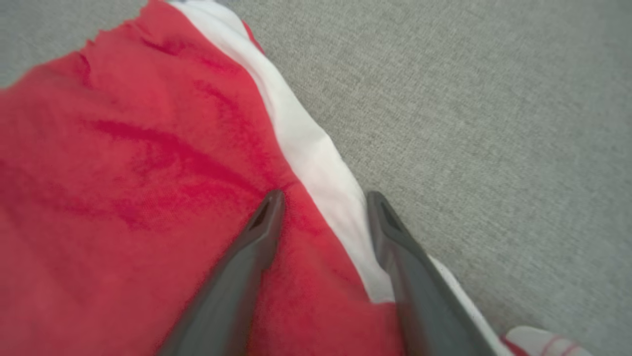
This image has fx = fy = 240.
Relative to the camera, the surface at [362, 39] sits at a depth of 4.6 in.
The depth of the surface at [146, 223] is 3.8 in.
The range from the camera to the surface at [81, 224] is 3.6 in.
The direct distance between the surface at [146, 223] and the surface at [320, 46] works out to 4.3 in.
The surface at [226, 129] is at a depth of 4.0 in.
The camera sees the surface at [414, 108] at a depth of 4.3 in.
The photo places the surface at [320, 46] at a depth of 4.5 in.
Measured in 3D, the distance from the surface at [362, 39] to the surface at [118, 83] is 4.3 in.
